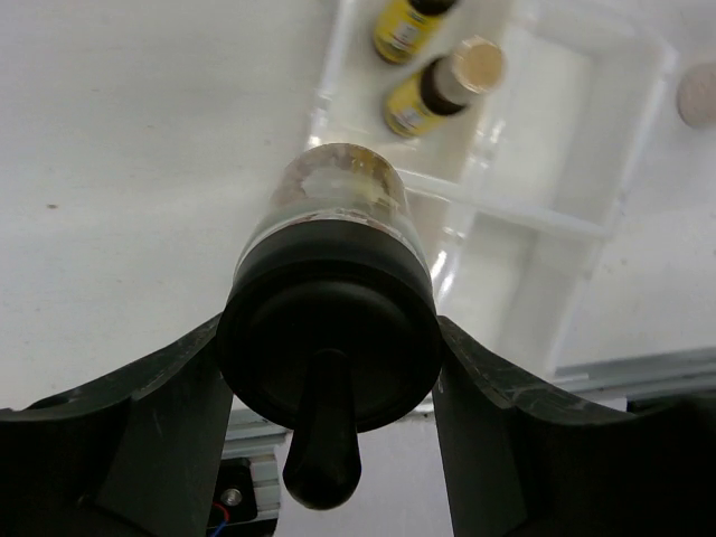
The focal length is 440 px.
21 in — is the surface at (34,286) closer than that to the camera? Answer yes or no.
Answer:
yes
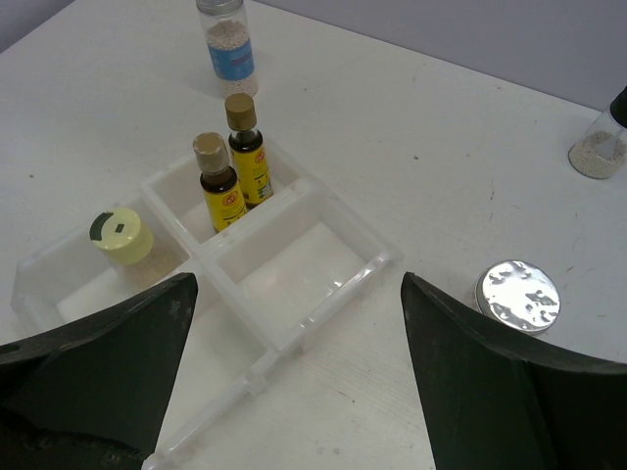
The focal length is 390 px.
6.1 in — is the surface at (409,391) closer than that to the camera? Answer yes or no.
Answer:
no
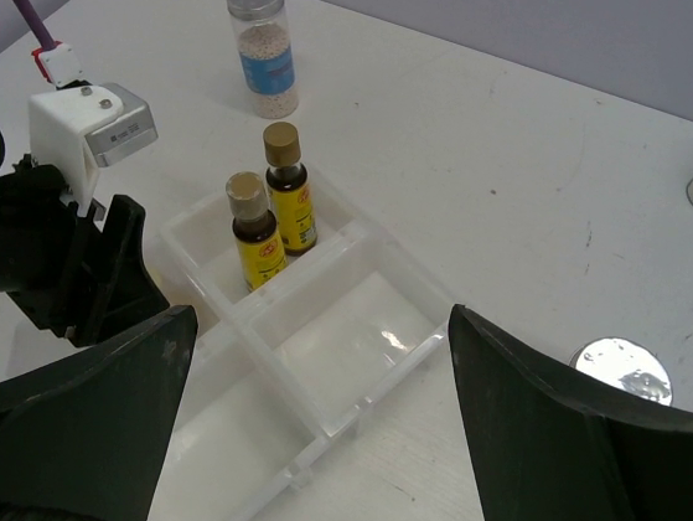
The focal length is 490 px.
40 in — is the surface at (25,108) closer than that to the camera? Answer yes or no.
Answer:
yes
